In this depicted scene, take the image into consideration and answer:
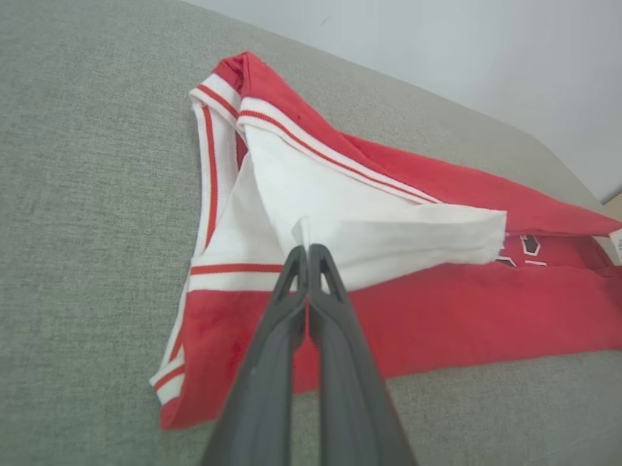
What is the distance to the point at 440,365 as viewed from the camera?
0.588ft

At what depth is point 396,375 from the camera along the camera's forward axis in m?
0.165

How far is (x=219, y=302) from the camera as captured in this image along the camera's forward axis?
13.9cm

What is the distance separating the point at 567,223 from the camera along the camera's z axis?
28.0 cm

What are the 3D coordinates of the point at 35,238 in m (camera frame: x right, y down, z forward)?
(-0.116, 0.002, 0.125)

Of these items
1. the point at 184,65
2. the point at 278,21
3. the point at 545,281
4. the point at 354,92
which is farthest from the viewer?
the point at 278,21

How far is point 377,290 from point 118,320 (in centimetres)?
13.3

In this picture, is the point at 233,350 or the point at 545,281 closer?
the point at 233,350

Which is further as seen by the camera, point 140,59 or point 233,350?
point 140,59

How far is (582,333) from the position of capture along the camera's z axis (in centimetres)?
25.1

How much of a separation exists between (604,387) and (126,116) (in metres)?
0.399

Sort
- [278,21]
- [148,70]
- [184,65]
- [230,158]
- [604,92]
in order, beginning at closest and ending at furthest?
[230,158] < [148,70] < [184,65] < [278,21] < [604,92]

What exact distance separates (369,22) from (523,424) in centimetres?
61.5

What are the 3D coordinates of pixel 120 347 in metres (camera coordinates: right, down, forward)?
(-0.077, 0.046, 0.120)

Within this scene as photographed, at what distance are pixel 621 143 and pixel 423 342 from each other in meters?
1.205

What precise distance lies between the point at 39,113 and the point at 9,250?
81 mm

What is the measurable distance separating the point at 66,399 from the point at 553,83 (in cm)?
99.1

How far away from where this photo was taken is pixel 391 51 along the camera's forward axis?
0.601 metres

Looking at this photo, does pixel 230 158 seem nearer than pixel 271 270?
No

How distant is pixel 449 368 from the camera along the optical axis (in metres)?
0.181

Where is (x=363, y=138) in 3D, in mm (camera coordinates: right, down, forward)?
(45, -81, 270)

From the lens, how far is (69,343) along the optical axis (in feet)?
0.370

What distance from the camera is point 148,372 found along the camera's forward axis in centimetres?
12.0
